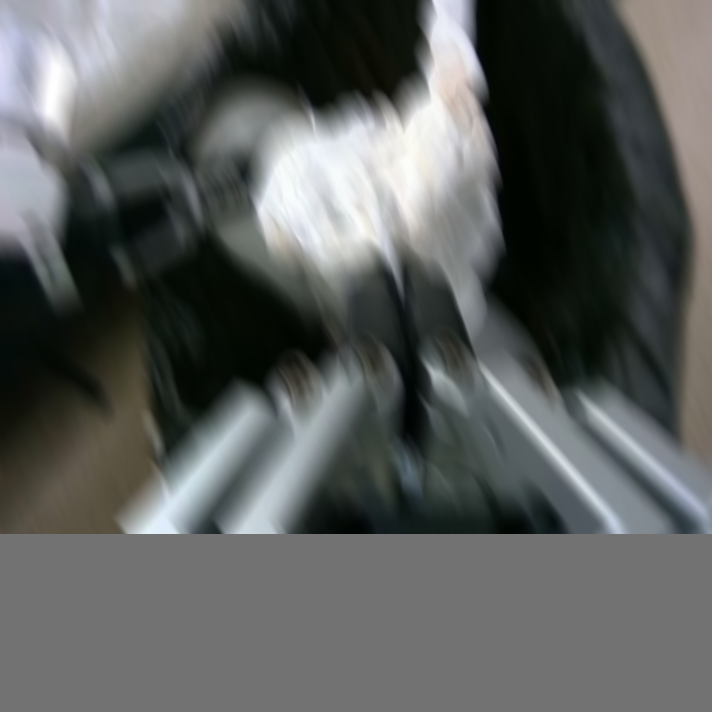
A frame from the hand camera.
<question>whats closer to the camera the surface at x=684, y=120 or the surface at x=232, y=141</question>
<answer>The surface at x=232, y=141</answer>
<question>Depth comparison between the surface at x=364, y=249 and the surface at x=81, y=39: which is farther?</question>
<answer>The surface at x=81, y=39</answer>
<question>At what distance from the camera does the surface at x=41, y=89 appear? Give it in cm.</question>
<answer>About 17.6 cm</answer>
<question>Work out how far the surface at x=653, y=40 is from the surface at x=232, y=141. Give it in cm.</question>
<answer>About 98.7 cm</answer>
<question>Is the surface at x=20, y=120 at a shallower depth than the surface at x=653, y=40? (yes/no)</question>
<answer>Yes</answer>
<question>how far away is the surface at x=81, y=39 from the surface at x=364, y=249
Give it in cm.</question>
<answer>About 63.4 cm</answer>
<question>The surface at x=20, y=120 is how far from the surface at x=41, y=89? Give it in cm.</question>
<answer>About 1.5 cm</answer>
